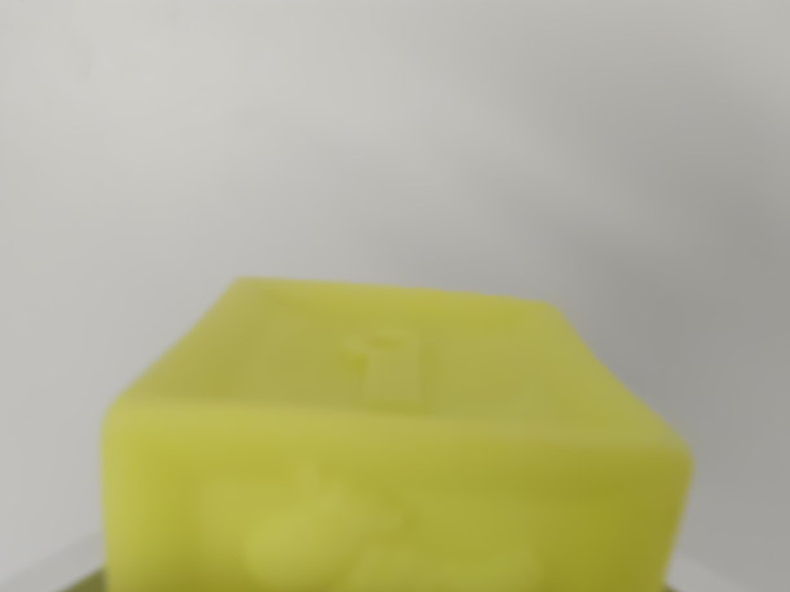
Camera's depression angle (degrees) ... 77°
